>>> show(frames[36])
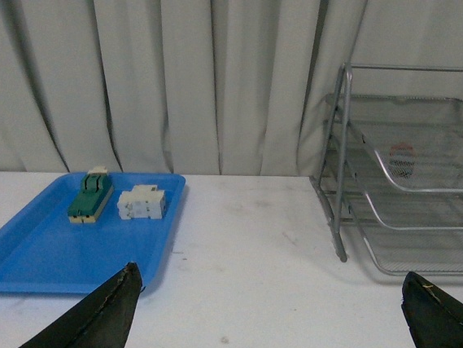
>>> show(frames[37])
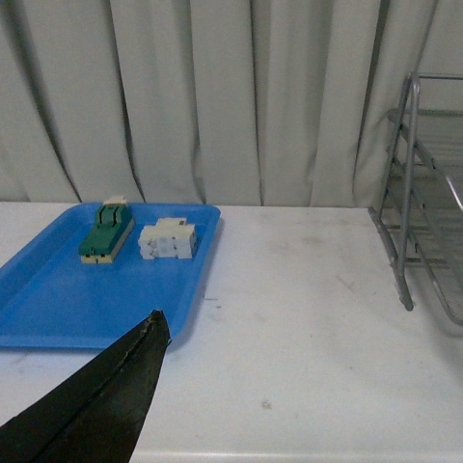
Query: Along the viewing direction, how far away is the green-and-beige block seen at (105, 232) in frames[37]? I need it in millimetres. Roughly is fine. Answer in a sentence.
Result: Along the camera's viewing axis, the green-and-beige block seen at (105, 232) in frames[37] is 589 millimetres out.
